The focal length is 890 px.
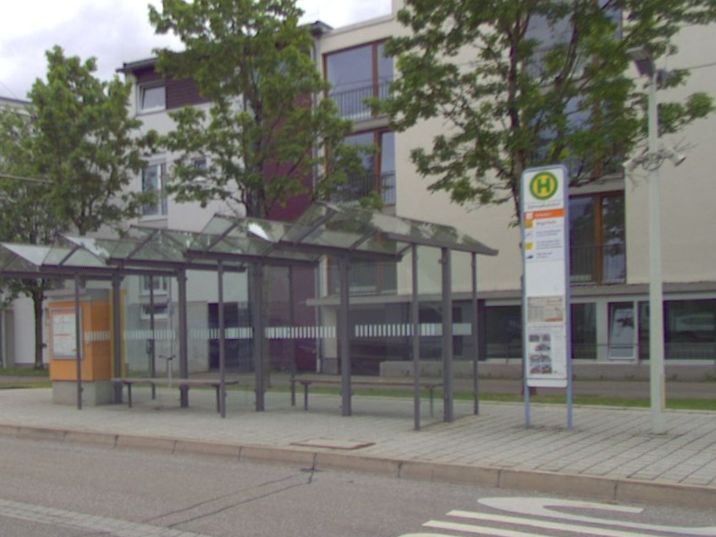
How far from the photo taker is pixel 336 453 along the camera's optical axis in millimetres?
9463

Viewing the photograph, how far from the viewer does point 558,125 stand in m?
18.7

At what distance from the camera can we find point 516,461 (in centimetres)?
905

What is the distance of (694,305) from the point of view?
26204mm

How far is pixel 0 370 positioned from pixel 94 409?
22357mm

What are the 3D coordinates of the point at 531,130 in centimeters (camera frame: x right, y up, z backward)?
(363, 292, -2119)

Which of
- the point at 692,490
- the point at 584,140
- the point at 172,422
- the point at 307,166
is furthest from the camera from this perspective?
the point at 307,166

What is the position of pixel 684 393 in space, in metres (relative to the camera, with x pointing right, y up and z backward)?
(6.57, -2.57, -20.29)

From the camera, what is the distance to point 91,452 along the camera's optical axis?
1080 centimetres

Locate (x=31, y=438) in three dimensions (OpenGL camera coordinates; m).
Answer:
(-4.50, -2.30, -11.74)

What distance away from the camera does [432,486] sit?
8574 mm

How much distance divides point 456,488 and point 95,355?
26.8 feet

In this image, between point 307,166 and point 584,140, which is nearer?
point 584,140

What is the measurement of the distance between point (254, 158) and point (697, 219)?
1100 cm

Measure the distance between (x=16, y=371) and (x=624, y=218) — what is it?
2150cm

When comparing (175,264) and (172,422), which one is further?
(175,264)

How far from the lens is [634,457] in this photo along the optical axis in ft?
30.2

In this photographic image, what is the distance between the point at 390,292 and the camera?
28.6m

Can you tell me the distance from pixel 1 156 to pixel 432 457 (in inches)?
981

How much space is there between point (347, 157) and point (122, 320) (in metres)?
8.68

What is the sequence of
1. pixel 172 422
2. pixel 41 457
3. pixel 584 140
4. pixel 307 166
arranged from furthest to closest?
1. pixel 307 166
2. pixel 584 140
3. pixel 172 422
4. pixel 41 457

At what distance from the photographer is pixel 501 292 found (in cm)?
2532

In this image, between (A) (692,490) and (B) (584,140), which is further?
(B) (584,140)
